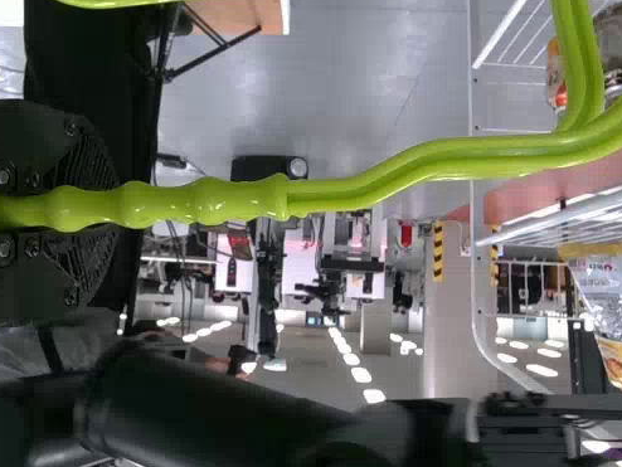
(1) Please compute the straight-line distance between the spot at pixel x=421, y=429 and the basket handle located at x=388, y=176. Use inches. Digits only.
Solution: 7.2
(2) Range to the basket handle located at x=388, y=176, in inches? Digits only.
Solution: 6.9
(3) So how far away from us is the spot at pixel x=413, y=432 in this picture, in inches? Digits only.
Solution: 11.5
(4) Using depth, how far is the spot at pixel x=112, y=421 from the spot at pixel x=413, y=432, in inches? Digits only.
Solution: 7.7
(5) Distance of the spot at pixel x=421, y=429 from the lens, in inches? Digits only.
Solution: 11.6
